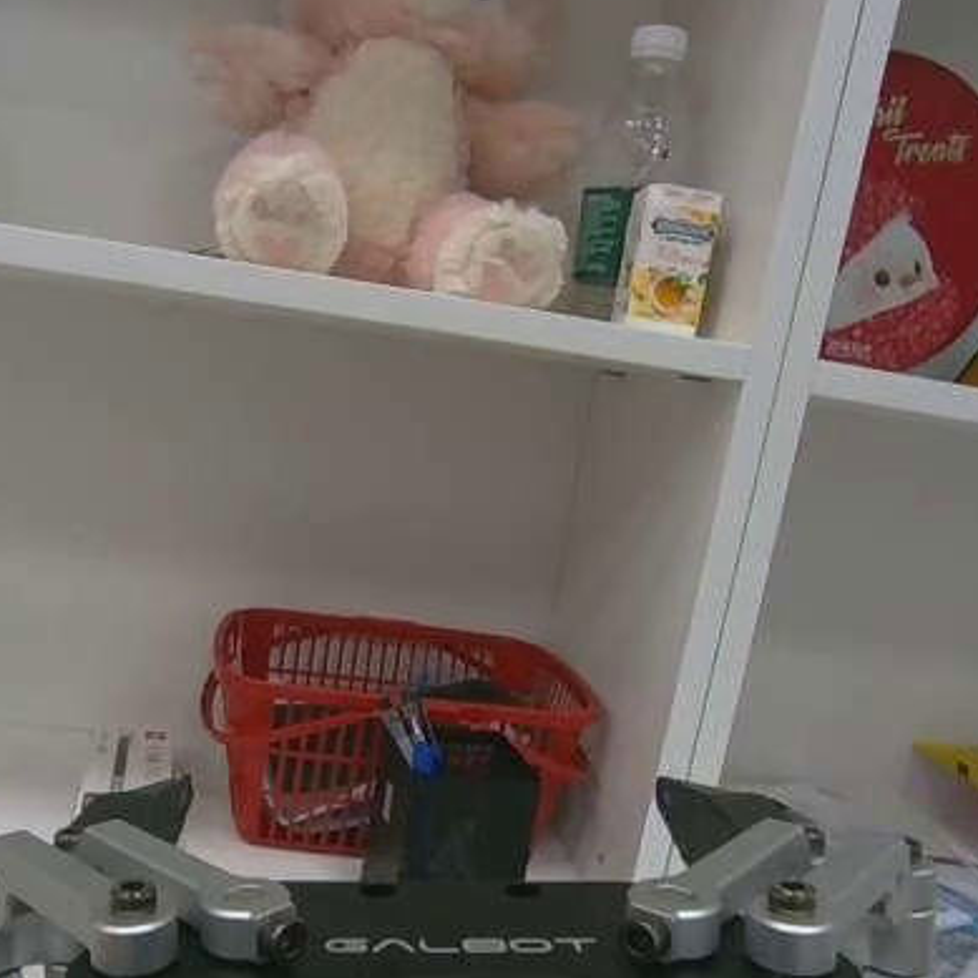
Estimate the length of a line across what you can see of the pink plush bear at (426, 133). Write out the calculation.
True size ~ 20.4 cm
Edge pixels: (247, 133), (579, 133)
Apparent size = 579 - 247 = 332 px
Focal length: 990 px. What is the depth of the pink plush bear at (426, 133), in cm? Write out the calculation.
Depth = focal length * true size / apparent size = 990 * 20.4 / 332 = 60.8 cm
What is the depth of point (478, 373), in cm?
73.5
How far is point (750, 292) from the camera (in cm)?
51.6
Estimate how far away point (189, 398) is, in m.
0.71
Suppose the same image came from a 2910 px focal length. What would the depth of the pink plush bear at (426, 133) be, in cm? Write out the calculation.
Depth = focal length * true size / apparent size = 2910 * 20.4 / 332 = 178.8 cm
